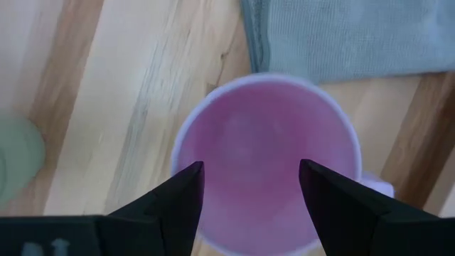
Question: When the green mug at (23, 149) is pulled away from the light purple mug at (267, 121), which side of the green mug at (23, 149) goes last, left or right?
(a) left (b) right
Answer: b

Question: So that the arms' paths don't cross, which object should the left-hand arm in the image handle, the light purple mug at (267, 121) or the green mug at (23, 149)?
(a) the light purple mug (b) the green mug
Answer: b

